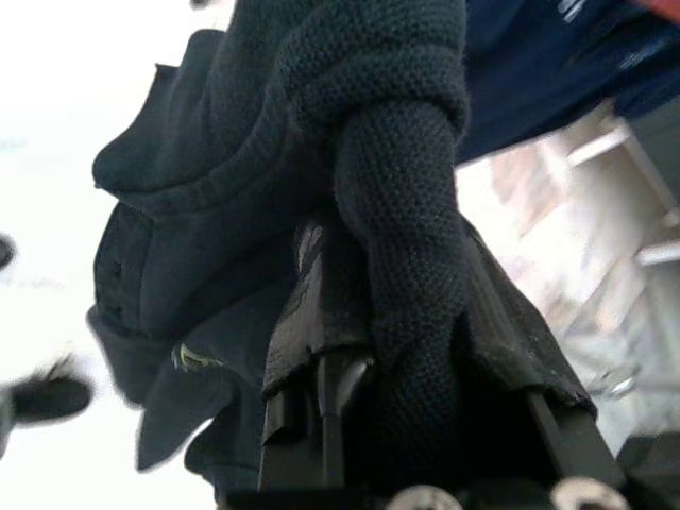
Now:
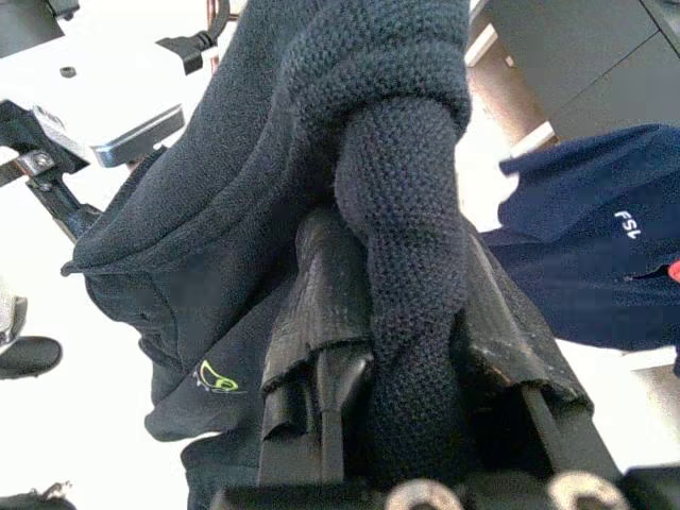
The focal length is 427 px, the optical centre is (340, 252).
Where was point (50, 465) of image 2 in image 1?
[45, 348]
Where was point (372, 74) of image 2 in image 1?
moved
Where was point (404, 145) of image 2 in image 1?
moved
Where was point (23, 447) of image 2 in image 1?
[10, 338]
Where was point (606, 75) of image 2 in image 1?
out of view
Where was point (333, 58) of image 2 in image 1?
moved
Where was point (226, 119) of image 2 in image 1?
moved
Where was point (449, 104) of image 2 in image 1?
on the gripper
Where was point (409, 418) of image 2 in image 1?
on the gripper
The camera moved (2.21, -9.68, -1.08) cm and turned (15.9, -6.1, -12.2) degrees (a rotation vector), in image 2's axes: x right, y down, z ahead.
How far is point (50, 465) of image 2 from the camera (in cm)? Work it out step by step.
Match in image 1: (45, 348)
Lens distortion: small
With the camera's turn undone = (45, 348) rotated by (-15.9, 6.1, 12.2) degrees = (61, 407)
Shift in y = 407 − 465 = -58 px
Pixels from centre = 407 − 252 = 155 px
Depth = (focal length × move down − pixels from centre × move ahead) ÷ shift = (427 × (-9.68) − 155 × (-1.08)) ÷ (-58) = (-4133.36 − (-167.4)) ÷ (-58) = -3965.96 ÷ (-58) = 68.4 cm
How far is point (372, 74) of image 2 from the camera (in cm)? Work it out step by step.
Match in image 1: it moved, so can't triangulate
Depth by eye ≈ 5.6 cm
